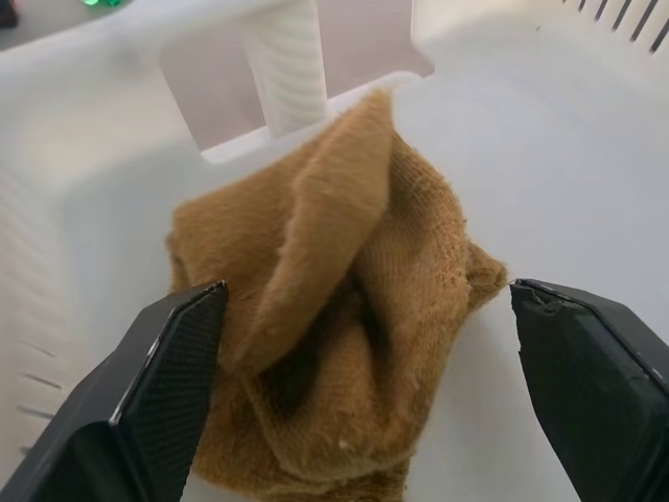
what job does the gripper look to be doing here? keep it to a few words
picking up or placing a piece of fabric
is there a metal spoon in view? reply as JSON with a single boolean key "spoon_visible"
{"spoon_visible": false}
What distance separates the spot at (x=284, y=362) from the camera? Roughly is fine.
roughly 9 cm
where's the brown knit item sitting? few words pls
in the white plastic basket
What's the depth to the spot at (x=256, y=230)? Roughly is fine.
roughly 10 cm
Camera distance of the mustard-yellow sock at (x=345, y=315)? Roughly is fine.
roughly 9 cm
